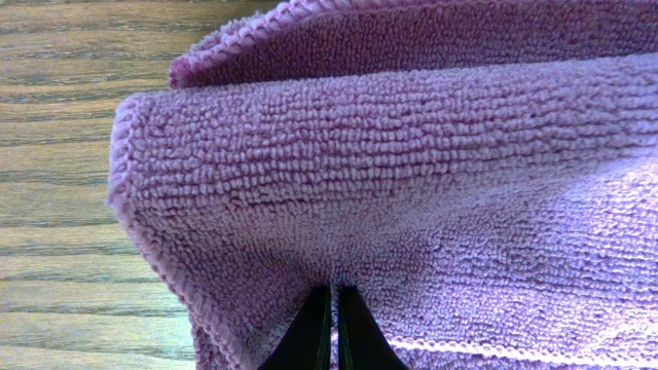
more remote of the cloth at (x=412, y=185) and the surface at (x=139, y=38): The surface at (x=139, y=38)
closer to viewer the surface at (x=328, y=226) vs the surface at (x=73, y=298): The surface at (x=328, y=226)
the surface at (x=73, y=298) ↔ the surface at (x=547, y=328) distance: 14 cm
